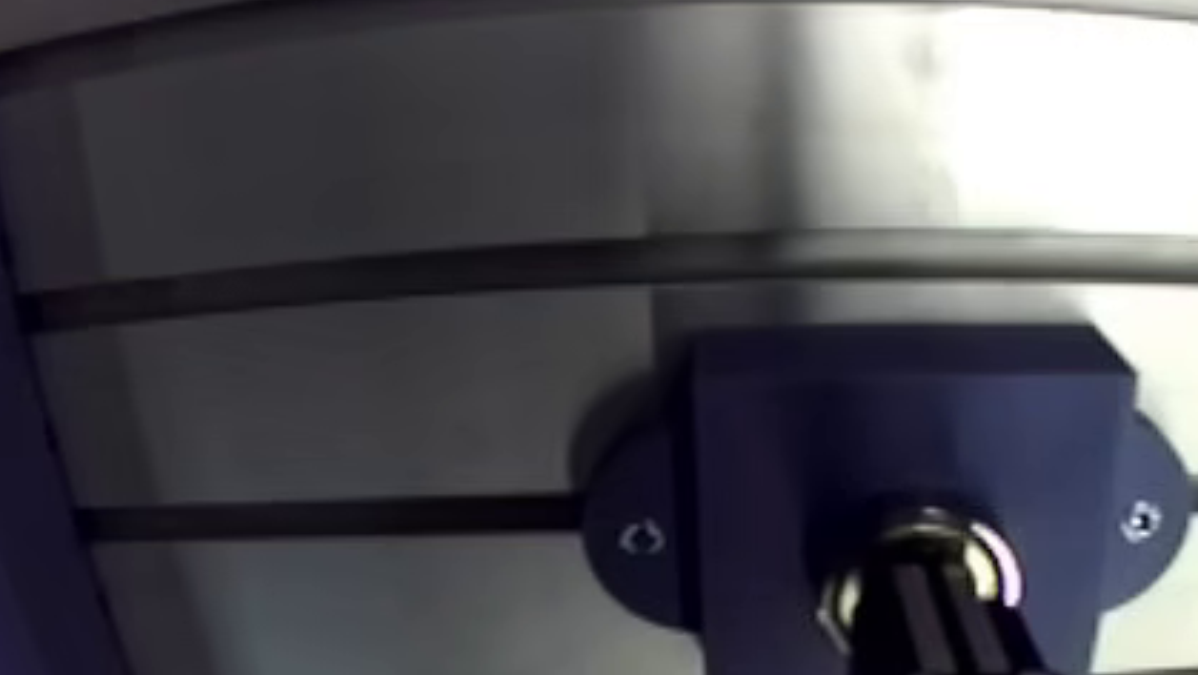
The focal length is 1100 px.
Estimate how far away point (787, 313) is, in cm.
19.4
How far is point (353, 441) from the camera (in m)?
0.205
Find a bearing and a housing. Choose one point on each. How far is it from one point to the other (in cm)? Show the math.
Bearing: at (987, 562), depth ≈ 18.2 cm
Housing: at (787, 441), depth ≈ 18.0 cm
Offset in the image plane ≈ 3.9 cm
Depth offset = 18.2 - 18.0 = 0.2 cm
Distance = √(offset in the image plane² + depth offset²) = √(3.9² + 0.2²) = 3.9 cm
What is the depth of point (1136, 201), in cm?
18.3
